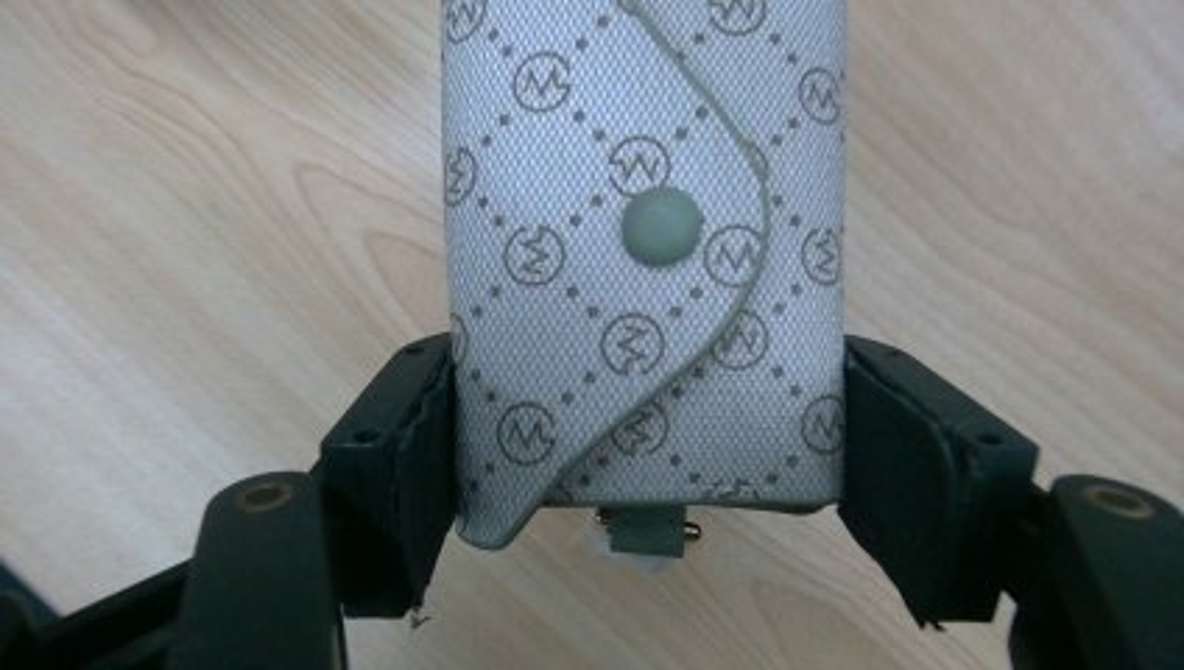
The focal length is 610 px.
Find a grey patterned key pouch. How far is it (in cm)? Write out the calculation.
Pixel: (646, 118)
Endpoints: (450, 273), (839, 273)
Size in the image = 839 − 450 = 389 px
True size ≈ 5.4 cm
Distance from the camera = focal length × true size / size in the image = 610 × 5.4 / 389 = 8.5 cm
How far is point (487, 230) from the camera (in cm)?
8.2
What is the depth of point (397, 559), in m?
0.07
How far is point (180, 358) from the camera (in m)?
0.17
